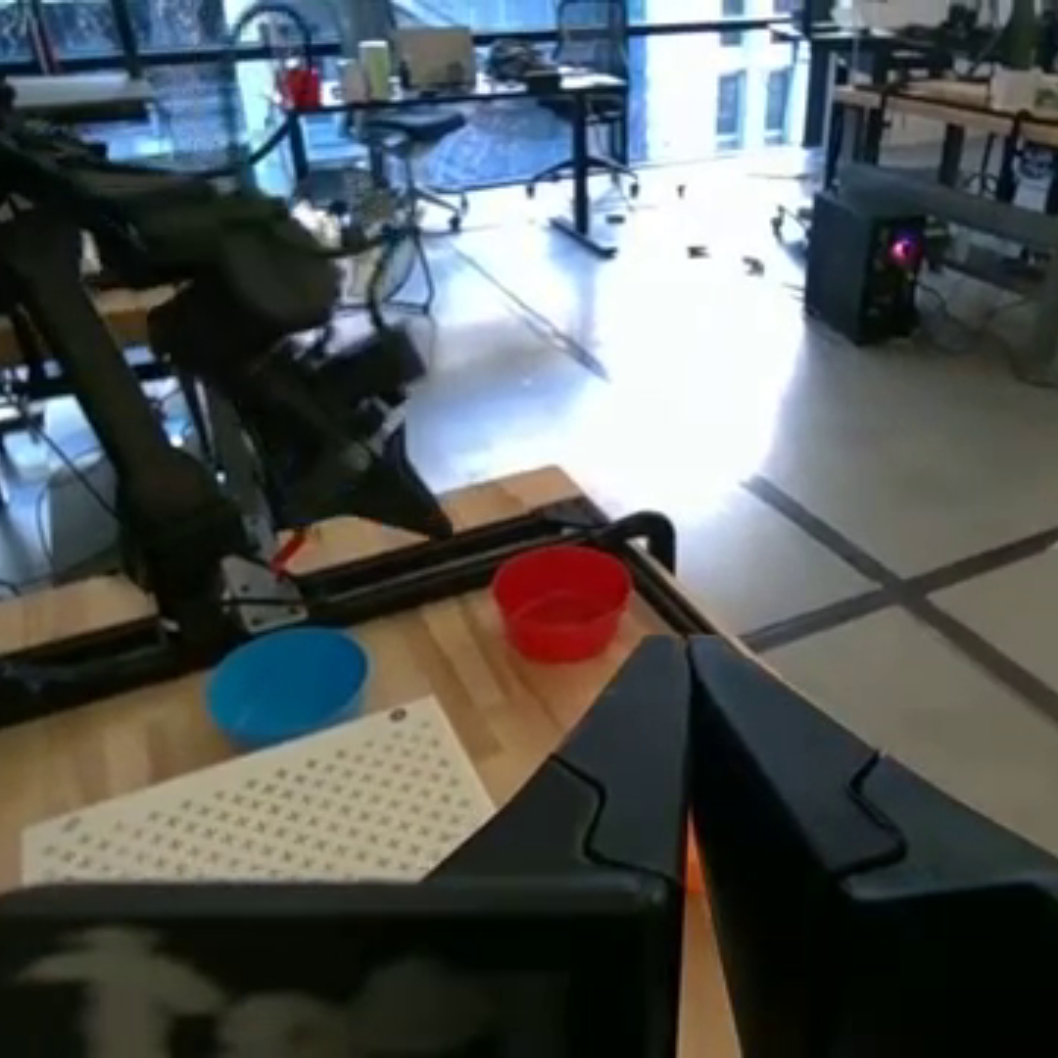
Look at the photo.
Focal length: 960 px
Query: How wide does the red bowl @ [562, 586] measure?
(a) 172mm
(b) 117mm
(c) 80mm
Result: (b) 117mm
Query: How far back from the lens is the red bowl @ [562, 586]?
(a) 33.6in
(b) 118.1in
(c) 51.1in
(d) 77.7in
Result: (a) 33.6in
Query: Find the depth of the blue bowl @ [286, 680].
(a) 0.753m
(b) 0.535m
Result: (a) 0.753m
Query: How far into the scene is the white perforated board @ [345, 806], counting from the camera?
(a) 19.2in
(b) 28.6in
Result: (a) 19.2in
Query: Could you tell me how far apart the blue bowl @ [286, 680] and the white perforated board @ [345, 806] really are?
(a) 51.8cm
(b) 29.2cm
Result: (b) 29.2cm
